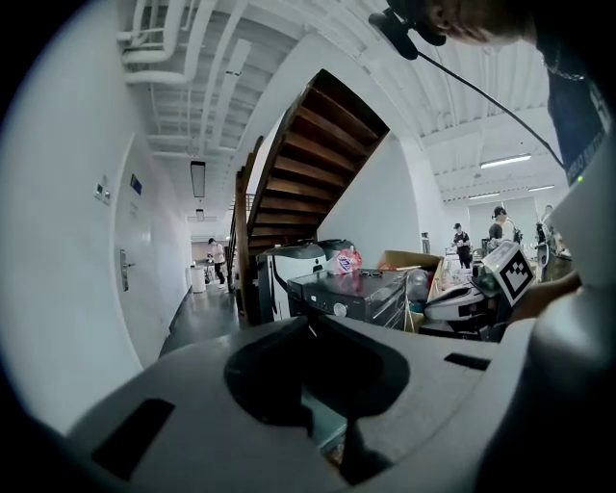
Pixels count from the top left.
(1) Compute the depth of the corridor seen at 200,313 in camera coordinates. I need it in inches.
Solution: About 86.7 in.
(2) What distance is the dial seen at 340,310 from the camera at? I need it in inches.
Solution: About 22.6 in.
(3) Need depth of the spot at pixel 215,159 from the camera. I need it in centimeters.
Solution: About 189.6 cm.
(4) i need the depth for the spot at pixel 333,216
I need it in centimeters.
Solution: About 239.5 cm.
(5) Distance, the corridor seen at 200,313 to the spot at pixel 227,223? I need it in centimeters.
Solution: About 277.4 cm.
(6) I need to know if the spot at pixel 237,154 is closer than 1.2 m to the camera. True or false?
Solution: False.
